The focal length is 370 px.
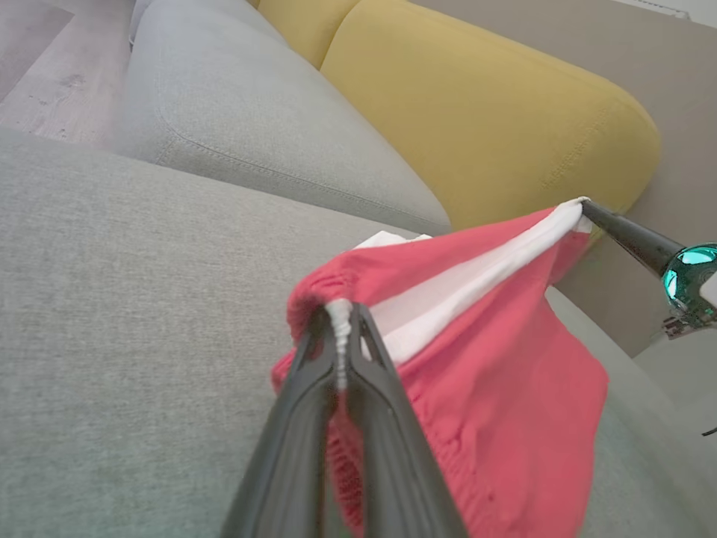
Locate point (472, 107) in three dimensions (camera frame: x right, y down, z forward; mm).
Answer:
(246, -350, 813)

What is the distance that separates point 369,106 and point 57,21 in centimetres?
140.4

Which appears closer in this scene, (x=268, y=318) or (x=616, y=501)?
(x=268, y=318)

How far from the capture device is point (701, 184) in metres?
0.737

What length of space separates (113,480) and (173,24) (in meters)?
0.983

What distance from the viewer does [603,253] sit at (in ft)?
2.792

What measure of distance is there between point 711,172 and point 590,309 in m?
0.348

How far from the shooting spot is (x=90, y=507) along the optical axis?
0.310ft

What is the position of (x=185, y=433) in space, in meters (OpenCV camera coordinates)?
(-0.062, 0.059, 0.124)

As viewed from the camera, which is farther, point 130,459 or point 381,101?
point 381,101

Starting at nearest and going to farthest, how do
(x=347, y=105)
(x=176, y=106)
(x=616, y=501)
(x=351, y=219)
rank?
(x=616, y=501)
(x=351, y=219)
(x=176, y=106)
(x=347, y=105)

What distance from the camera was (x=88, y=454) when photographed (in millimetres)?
104

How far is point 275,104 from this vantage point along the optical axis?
615mm

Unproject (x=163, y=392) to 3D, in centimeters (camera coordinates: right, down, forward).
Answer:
(-7.3, 4.6, 13.0)

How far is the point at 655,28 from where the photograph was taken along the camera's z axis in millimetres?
847

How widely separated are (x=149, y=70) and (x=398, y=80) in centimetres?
68.3

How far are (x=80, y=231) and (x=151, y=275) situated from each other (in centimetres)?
4.3

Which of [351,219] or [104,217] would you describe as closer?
[104,217]

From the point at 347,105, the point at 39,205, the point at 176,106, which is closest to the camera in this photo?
the point at 39,205

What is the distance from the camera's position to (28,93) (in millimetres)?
937

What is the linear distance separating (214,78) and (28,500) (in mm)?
637

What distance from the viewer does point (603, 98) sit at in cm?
64.5

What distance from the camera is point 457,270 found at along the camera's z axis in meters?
0.167
